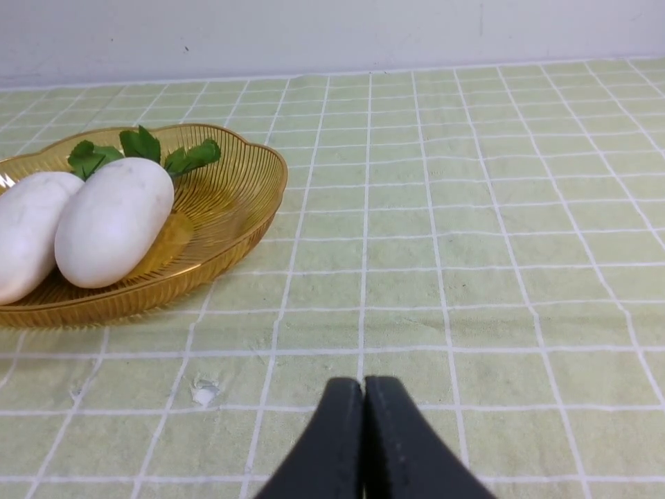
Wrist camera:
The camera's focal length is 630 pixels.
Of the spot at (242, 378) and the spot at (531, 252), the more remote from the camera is the spot at (531, 252).
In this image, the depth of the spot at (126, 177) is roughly 442 millimeters.
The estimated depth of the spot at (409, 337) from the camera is 359 millimeters.
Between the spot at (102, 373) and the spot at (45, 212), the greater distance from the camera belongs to the spot at (45, 212).
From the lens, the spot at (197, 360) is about 355 millimeters away.
